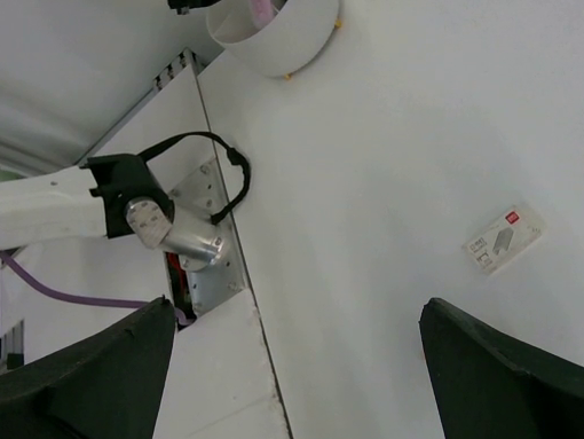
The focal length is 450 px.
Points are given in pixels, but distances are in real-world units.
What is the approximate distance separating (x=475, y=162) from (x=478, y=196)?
34 mm

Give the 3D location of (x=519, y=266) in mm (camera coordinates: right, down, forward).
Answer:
(186, 38, 359)

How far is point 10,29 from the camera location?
26.41 inches

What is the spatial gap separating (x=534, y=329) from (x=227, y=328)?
32.6cm

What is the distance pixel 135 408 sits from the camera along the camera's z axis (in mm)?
112

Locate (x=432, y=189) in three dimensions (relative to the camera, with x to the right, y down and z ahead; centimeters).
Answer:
(13.3, -2.8, 42.5)

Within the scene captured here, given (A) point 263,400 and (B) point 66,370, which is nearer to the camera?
(B) point 66,370

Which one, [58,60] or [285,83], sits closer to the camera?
[285,83]

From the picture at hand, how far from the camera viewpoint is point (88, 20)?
69.2 cm

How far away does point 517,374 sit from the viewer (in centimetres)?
8.2

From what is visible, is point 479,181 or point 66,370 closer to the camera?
point 66,370

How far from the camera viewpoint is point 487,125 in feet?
1.349

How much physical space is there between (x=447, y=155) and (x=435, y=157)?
1.1 cm

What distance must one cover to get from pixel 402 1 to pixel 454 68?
0.120 metres

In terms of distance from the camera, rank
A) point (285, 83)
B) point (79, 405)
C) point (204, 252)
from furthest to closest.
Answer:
point (285, 83)
point (204, 252)
point (79, 405)

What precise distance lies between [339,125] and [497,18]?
0.614 feet

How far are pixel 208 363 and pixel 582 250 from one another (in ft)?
1.312

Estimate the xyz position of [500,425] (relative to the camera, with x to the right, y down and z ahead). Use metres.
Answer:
(0.042, 0.042, 0.088)

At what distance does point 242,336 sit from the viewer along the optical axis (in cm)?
50.8

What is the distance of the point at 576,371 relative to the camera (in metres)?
0.082

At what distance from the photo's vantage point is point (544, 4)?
412 millimetres

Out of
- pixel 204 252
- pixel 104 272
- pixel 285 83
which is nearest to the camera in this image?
pixel 204 252

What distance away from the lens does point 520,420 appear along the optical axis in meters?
0.080
